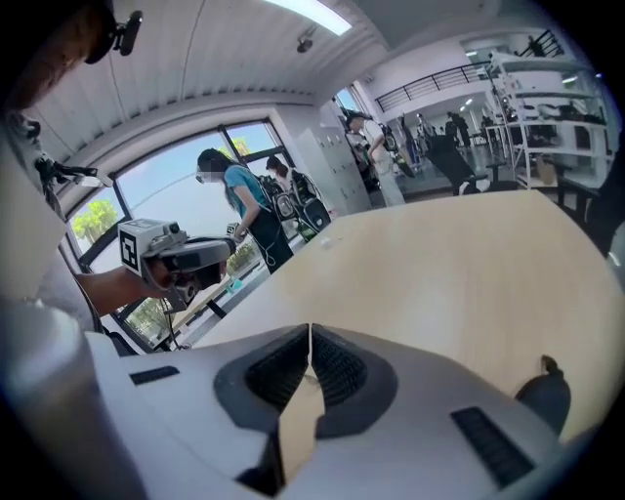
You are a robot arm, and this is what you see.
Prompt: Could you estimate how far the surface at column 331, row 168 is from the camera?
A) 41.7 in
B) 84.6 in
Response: B) 84.6 in

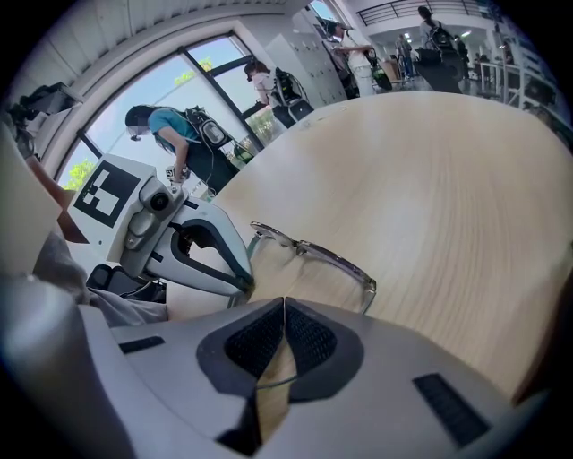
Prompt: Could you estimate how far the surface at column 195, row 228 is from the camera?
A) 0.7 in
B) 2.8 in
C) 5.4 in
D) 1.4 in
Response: C) 5.4 in

